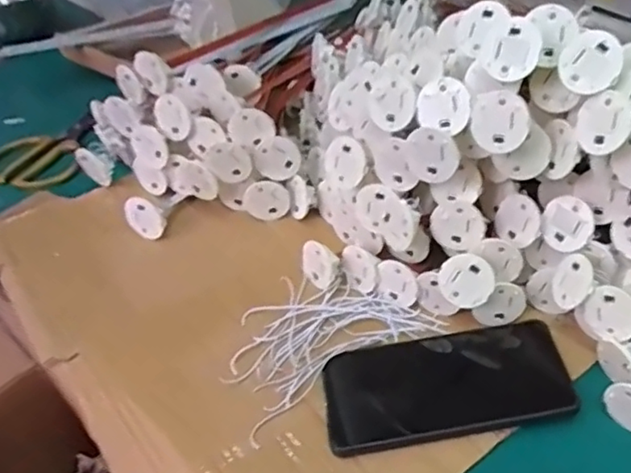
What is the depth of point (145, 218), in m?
0.526
